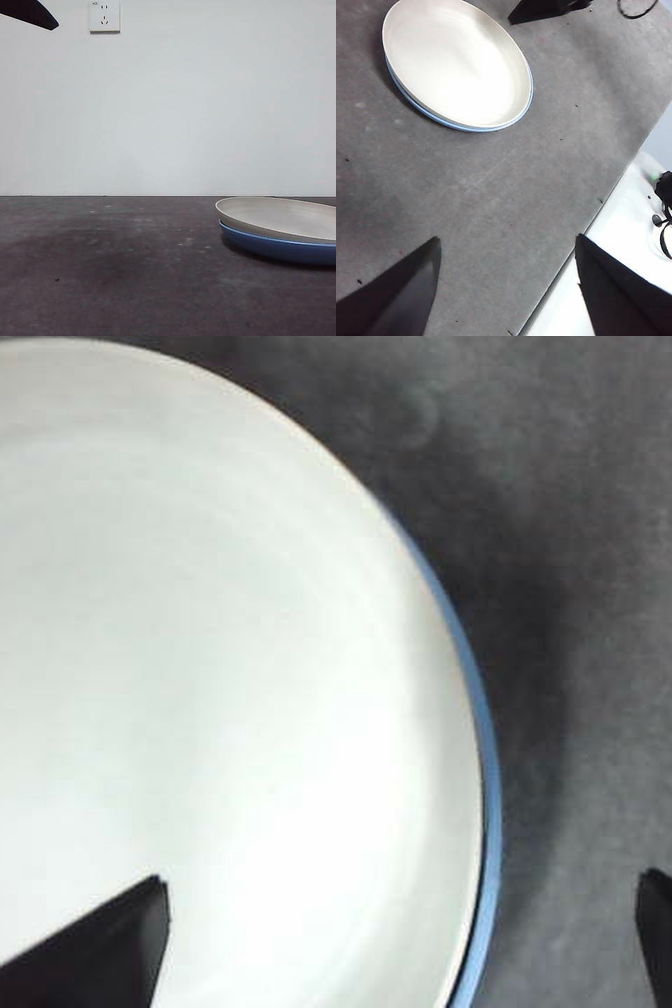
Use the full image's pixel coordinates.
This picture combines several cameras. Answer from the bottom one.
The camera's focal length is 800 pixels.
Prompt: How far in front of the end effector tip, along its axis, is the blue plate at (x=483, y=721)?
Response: 0.050 m

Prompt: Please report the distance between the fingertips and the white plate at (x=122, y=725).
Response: 0.124 m

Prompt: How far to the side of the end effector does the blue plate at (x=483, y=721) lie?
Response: Right 0.016 m

